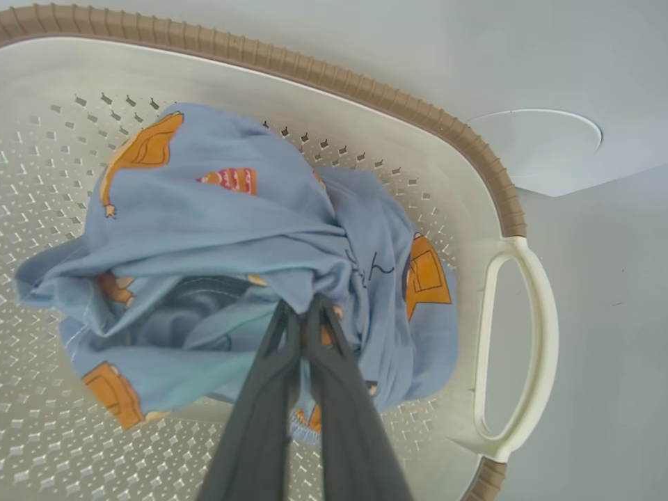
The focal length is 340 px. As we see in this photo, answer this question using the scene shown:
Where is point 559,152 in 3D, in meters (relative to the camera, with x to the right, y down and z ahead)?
(0.183, -0.079, 0.282)

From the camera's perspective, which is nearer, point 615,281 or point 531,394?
point 531,394

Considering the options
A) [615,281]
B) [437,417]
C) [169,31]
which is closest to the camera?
[169,31]

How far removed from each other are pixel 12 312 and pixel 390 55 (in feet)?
0.846

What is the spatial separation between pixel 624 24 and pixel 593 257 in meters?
0.305

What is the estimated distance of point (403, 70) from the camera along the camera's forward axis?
198 millimetres

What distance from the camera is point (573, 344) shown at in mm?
370

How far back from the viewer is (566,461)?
356mm

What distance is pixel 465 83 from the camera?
205 mm

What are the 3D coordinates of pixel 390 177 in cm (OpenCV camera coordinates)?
(3.6, -4.7, 22.3)

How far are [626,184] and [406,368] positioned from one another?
0.435 meters

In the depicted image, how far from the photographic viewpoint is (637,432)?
1.265ft

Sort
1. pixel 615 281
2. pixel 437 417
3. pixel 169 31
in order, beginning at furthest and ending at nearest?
pixel 615 281 → pixel 437 417 → pixel 169 31

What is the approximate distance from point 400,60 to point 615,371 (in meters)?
0.409

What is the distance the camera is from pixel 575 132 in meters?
0.247

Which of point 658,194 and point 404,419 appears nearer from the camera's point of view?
point 404,419

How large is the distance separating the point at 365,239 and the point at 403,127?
0.087 m

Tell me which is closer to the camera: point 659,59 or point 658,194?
point 659,59

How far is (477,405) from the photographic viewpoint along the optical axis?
7.39 inches

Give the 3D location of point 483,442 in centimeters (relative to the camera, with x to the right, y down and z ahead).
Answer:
(7.5, 9.7, 17.6)

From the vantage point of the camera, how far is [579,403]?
366 mm

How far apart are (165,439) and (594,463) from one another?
424 mm

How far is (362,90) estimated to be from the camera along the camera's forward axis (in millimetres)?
170
